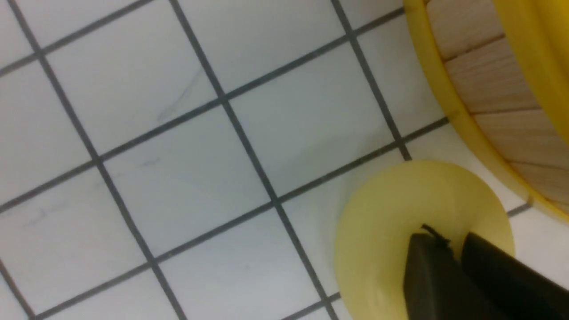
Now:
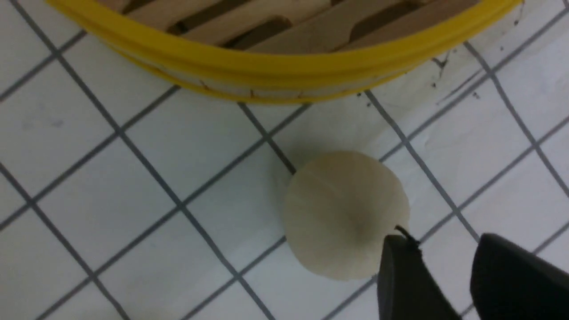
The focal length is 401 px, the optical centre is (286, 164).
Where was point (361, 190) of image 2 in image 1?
out of view
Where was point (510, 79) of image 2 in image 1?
out of view
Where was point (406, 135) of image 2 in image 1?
out of view
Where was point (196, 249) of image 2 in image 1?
out of view
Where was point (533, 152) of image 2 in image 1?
out of view
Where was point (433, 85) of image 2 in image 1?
out of view
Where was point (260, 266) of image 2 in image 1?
out of view
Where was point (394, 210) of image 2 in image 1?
out of view
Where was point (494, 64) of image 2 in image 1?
out of view
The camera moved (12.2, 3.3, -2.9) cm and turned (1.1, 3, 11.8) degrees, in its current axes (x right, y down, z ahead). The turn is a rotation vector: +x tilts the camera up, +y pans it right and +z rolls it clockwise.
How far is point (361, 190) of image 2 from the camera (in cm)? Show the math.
In image 1: out of view, so can't triangulate
Depth by eye ≈ 14.6 cm
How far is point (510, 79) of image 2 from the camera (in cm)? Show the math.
In image 1: out of view, so can't triangulate
Depth by eye ≈ 18.5 cm
